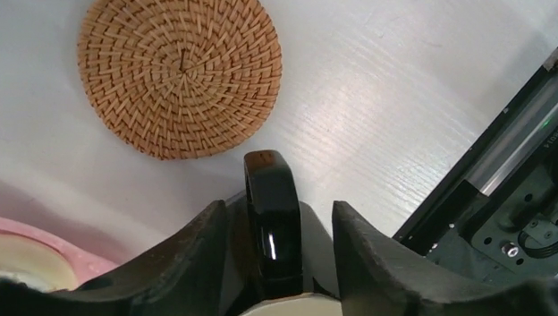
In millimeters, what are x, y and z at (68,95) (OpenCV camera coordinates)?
(-106, -32, 194)

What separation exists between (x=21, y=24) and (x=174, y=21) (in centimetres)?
7.0

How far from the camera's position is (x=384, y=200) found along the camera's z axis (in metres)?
0.254

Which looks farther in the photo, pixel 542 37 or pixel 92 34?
pixel 542 37

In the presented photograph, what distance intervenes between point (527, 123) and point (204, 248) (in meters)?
0.235

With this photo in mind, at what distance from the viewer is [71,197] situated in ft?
0.710

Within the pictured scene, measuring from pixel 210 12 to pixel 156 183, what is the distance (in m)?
0.099

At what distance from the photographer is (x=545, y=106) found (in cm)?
24.2

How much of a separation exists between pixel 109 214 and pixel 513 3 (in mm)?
260

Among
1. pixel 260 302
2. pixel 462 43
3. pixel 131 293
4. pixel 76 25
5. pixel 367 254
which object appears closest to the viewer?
pixel 131 293

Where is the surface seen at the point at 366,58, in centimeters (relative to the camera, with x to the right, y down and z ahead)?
(4.8, -5.5, 21.2)

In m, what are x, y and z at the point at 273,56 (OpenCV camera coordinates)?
(-0.003, -0.052, 0.198)

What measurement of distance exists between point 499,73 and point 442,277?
198mm

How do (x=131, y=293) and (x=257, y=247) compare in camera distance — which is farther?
(x=257, y=247)

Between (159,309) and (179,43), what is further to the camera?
(179,43)

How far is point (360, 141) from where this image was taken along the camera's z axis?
23.3cm

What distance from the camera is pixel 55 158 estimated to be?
206 millimetres

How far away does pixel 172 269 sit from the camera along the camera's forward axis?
83mm

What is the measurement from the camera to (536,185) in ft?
0.841

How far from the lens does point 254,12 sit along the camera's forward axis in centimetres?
18.9

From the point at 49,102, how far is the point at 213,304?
14.4 cm

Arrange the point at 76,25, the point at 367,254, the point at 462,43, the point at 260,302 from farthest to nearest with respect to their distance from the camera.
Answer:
the point at 462,43 → the point at 76,25 → the point at 260,302 → the point at 367,254

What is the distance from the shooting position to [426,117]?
9.20 inches
